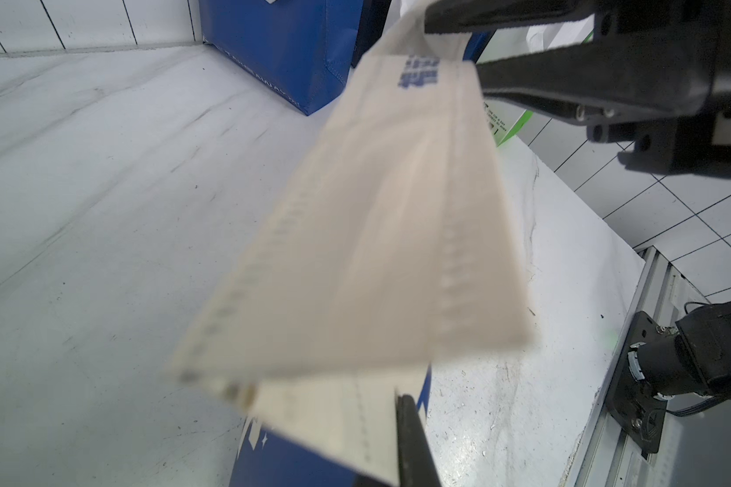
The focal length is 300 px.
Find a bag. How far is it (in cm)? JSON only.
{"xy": [281, 23], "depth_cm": 35.9}
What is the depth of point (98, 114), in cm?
31.7
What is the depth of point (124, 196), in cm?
28.3
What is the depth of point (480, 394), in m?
0.316
